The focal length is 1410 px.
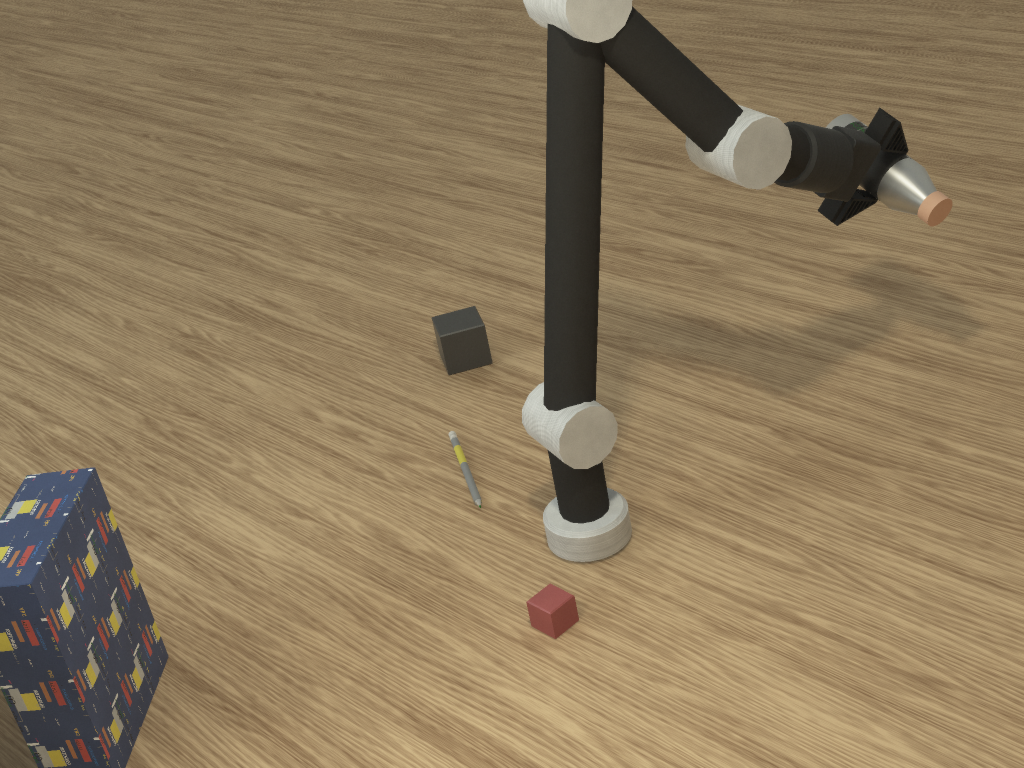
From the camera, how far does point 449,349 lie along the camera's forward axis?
161.6 centimetres

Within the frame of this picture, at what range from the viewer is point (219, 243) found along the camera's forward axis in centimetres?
209.4

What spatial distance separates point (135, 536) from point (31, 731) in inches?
14.00

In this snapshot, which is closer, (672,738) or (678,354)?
(672,738)

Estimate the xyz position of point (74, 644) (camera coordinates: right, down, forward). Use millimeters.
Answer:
(-340, 203, 1100)

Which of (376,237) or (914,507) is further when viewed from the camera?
(376,237)

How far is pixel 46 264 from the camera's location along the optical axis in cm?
214.1

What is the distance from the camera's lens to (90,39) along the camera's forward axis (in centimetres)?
329.2

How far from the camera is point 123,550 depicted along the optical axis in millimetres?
1209

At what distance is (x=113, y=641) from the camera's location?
116.9 cm

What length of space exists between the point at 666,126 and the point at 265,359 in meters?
0.789

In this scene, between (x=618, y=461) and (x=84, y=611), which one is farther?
(x=618, y=461)

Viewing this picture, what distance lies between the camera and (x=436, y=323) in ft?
5.359

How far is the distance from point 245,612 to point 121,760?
19.8 cm

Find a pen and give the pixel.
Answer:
(465, 468)

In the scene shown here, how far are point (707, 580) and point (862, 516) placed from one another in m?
0.160

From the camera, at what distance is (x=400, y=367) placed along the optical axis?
5.478 feet

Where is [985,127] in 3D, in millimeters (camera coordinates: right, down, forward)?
(661, -358, 1972)
